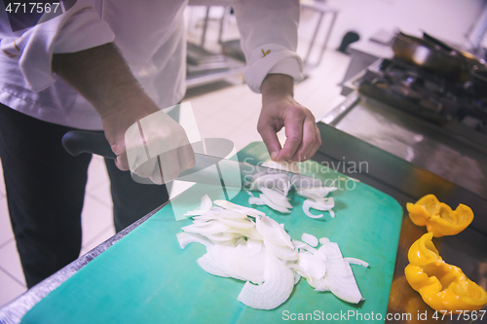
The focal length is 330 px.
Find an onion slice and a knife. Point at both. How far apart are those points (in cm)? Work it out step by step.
Onion slice: at (270, 286), depth ≈ 32.3 cm
Knife: at (194, 173), depth ≈ 39.6 cm
Gap across the image ≈ 13.9 cm
Depth gap = 39.6 − 32.3 = 7.3 cm
Straight-line distance = √(gap across the image² + depth gap²) = √(13.9² + 7.3²) = 15.7 cm
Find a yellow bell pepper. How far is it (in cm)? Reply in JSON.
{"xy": [439, 216], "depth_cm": 42.3}
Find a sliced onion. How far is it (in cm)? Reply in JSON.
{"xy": [340, 275], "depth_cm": 35.2}
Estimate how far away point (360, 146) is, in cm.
49.1
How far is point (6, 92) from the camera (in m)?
0.375
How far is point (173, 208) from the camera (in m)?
0.383
